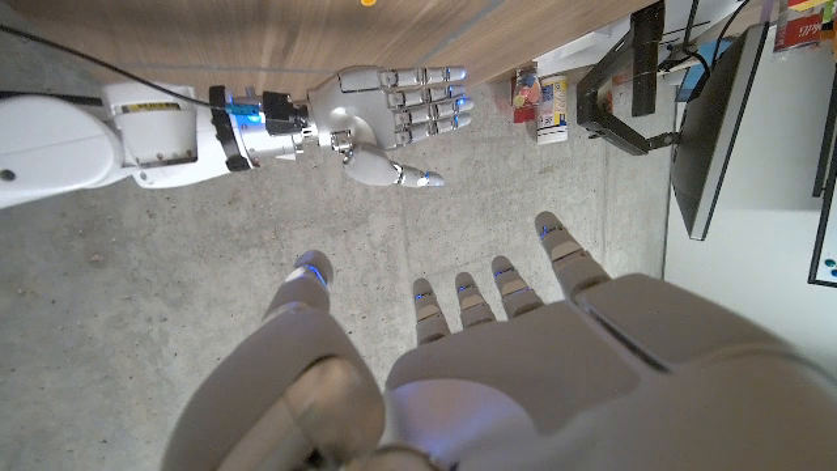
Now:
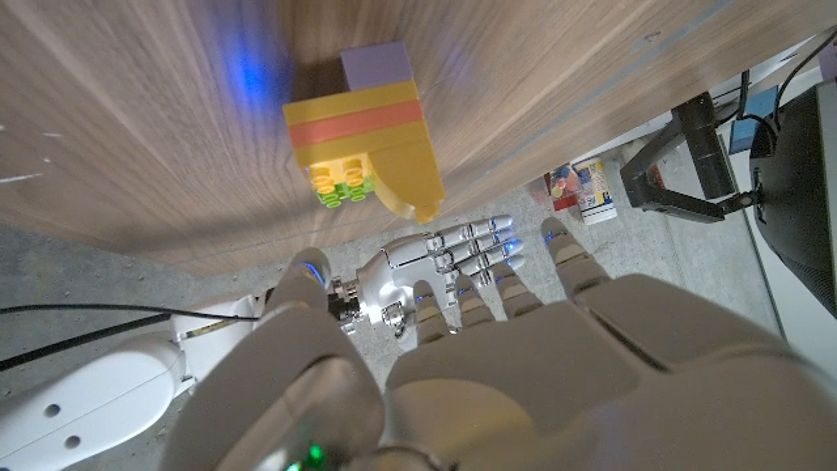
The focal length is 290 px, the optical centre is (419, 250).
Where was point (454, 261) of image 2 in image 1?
[405, 103]
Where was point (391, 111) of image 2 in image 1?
out of view
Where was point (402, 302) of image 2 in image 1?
[351, 132]
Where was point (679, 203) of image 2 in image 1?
[616, 129]
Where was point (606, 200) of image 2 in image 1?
[561, 122]
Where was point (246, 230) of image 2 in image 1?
[183, 35]
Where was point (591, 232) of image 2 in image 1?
[541, 153]
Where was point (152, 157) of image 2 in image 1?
out of view
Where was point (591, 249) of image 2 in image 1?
[538, 169]
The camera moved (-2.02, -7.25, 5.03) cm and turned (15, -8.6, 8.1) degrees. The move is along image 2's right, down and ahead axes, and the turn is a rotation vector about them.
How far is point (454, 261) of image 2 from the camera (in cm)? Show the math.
In image 1: (405, 103)
Lens distortion: small, but non-square pixels can throw off triangulation
Depth ≈ 32.7 cm
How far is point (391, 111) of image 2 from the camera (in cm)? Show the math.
In image 1: out of view, so can't triangulate
Depth ≈ 14.1 cm
